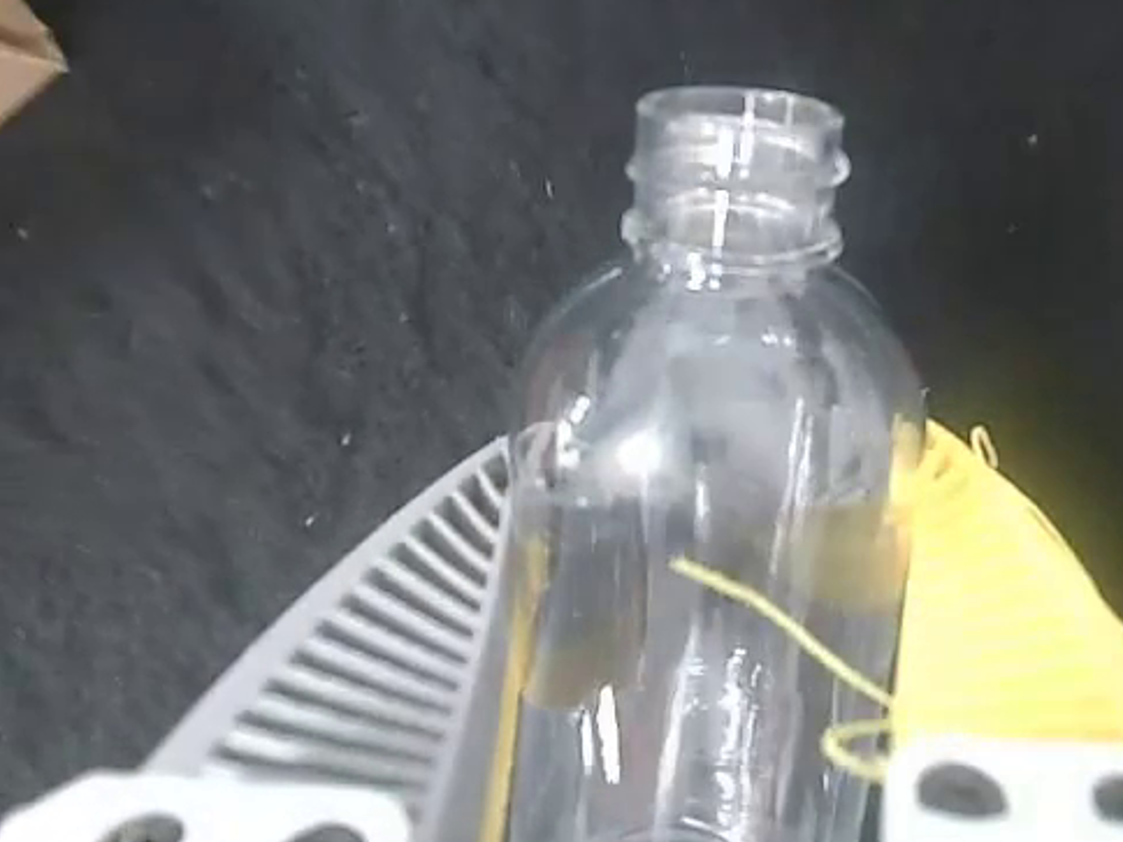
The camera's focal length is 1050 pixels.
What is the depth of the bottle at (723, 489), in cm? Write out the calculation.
Physical size: about 3.9 cm
Opposite edges: (512, 472), (889, 503)
Size in pixels = sqrt((889 - 512)^2 + (503 - 472)^2) = 378 px
Depth = focal length * physical size / size in pixels = 1050 * 3.9 / 378 = 10.8 cm
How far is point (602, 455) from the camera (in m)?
0.106
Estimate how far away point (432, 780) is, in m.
0.079
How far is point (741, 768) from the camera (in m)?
0.105
